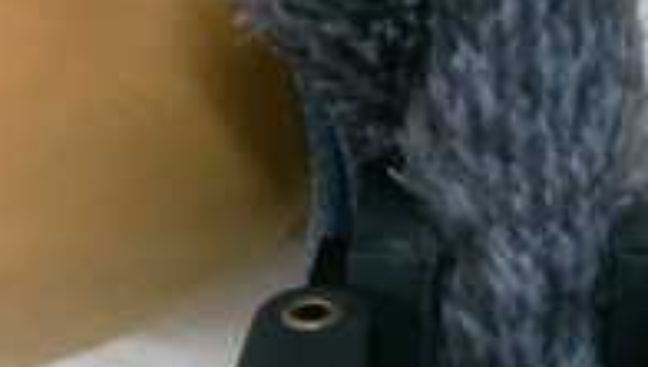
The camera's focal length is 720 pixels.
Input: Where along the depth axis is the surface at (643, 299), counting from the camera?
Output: 72 mm
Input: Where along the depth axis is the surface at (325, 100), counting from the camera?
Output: 87 mm
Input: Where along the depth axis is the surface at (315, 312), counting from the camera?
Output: 76 mm
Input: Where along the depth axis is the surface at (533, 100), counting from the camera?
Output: 71 mm
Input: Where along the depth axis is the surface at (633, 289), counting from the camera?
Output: 71 mm
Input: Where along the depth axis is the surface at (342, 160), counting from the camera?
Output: 94 mm
